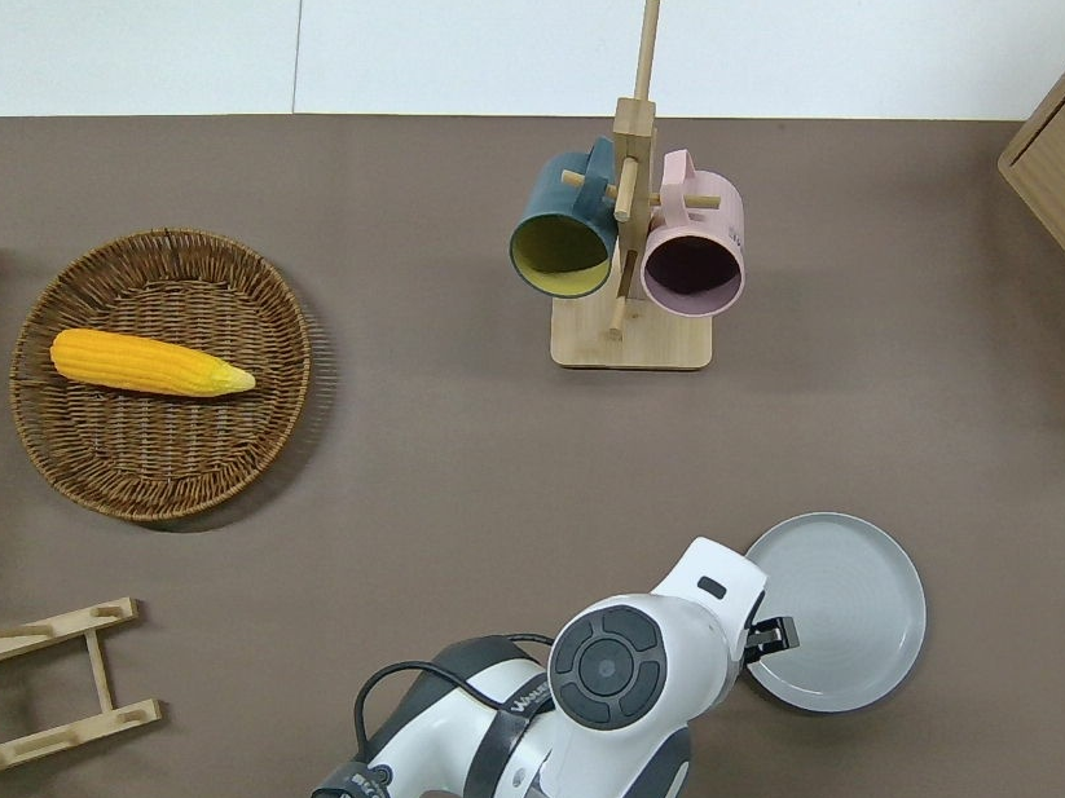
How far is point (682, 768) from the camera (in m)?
0.554
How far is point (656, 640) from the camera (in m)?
0.510
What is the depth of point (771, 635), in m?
0.730
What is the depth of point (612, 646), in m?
0.509
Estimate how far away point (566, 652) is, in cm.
51.4
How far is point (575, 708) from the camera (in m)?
0.502
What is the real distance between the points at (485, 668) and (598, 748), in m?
0.109
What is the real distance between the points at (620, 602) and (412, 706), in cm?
14.9
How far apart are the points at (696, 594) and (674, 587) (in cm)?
1.7
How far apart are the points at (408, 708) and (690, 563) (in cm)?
21.9
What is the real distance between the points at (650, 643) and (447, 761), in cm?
15.8
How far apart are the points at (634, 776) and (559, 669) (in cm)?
8.2
